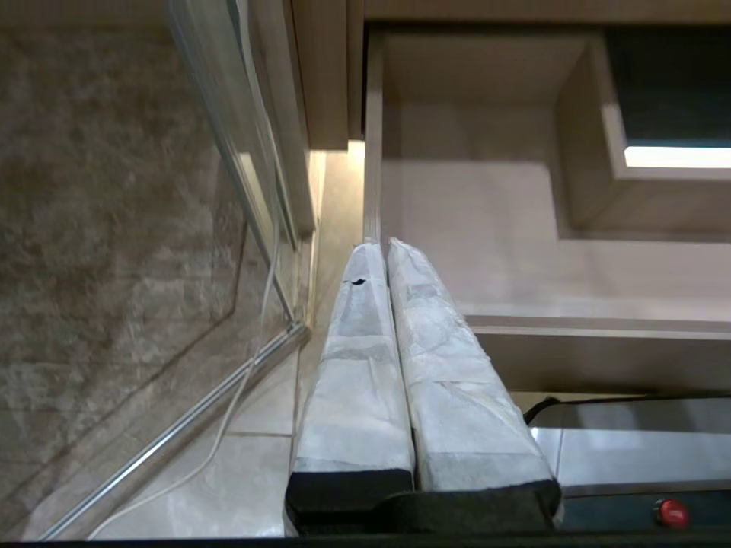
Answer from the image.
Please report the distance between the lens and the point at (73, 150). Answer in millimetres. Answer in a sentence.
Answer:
From the viewpoint of this photo, the point at (73, 150) is 906 millimetres away.
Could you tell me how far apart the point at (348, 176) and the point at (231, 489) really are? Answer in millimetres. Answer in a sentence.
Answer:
The straight-line distance between the point at (348, 176) and the point at (231, 489) is 585 millimetres.
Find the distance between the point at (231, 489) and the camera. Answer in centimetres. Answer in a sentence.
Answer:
The range from the camera to the point at (231, 489) is 70.4 centimetres.
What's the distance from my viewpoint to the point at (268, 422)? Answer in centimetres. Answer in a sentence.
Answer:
In this image, the depth of the point at (268, 422) is roughly 74.9 centimetres.
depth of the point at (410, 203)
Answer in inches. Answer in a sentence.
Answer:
In this image, the depth of the point at (410, 203) is roughly 24.8 inches.
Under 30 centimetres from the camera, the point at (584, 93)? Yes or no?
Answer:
No
